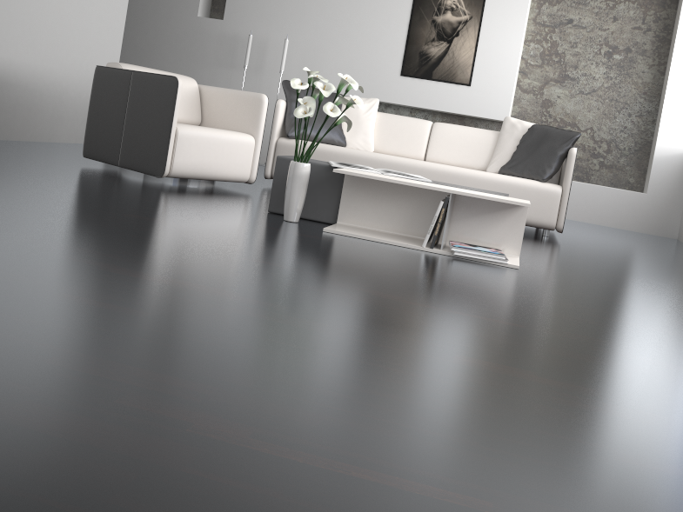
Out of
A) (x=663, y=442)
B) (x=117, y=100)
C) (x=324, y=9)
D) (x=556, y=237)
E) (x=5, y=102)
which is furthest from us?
(x=324, y=9)

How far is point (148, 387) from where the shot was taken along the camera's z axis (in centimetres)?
143

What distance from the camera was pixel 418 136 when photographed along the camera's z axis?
6.05 metres

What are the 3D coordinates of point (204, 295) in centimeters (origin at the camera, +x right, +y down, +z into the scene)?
(-38, 11, 216)

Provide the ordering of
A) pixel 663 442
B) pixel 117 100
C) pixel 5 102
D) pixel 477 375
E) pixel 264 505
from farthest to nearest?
1. pixel 5 102
2. pixel 117 100
3. pixel 477 375
4. pixel 663 442
5. pixel 264 505

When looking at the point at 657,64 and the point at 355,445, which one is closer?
the point at 355,445

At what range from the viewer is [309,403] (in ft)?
4.83

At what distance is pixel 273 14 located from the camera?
8.13 m

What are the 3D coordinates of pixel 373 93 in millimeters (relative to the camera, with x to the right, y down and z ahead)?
(337, -1714, 7951)

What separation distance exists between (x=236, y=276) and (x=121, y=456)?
1324 millimetres

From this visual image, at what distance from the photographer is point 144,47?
8579mm

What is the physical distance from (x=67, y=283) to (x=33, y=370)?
2.17 feet

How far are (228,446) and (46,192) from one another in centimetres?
270

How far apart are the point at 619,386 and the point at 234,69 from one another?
23.2 feet

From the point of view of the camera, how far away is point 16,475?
1055 mm

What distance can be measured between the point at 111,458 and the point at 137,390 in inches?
10.6

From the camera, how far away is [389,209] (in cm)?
400

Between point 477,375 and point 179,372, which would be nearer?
point 179,372

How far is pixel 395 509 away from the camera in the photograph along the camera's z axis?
1.12 m

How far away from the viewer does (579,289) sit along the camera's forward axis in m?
3.31

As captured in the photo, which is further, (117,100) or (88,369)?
(117,100)

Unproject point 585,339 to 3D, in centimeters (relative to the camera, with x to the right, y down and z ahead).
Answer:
(76, 26, 238)

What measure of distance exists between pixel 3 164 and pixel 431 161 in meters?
3.10
